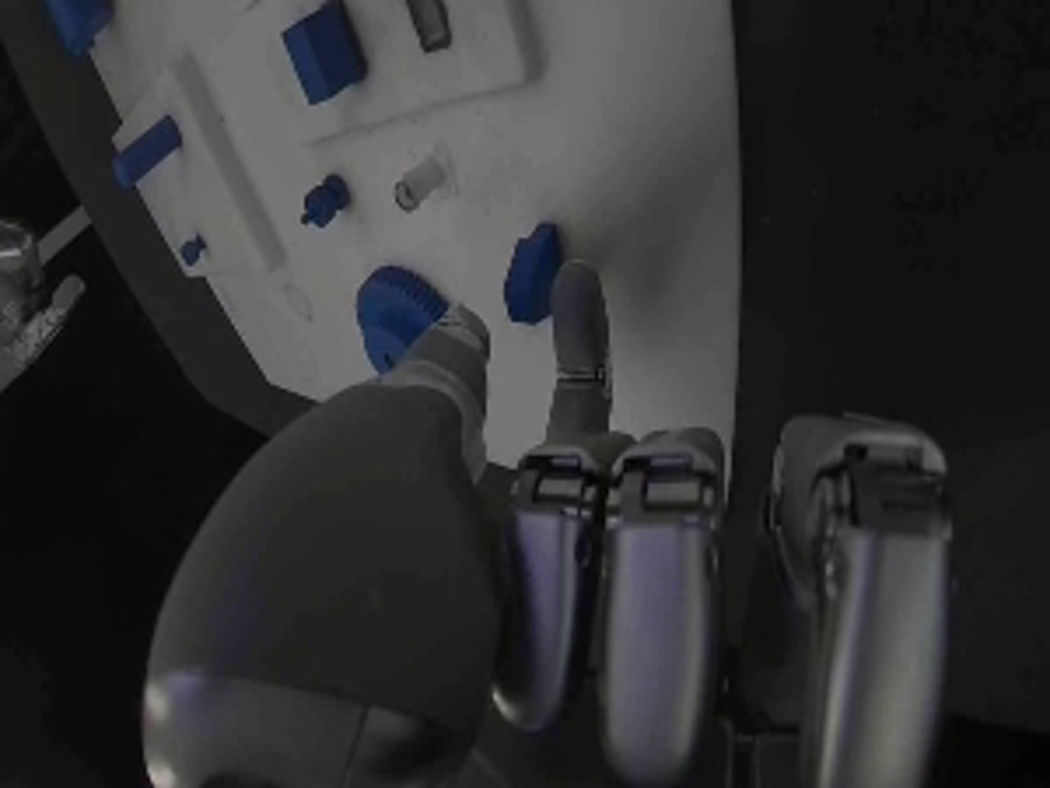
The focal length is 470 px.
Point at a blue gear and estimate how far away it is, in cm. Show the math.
Pixel: (390, 306)
Edge pixels: (365, 338), (422, 281)
Apparent span = sqrt((422 - 365)**2 + (338 - 281)**2) = 81 px
True span ~ 3.7 cm
Depth = focal length * true span / apparent span = 470 * 3.7 / 81 = 21.5 cm
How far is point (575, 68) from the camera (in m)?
0.114
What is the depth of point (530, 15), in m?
0.110
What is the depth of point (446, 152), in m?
0.156
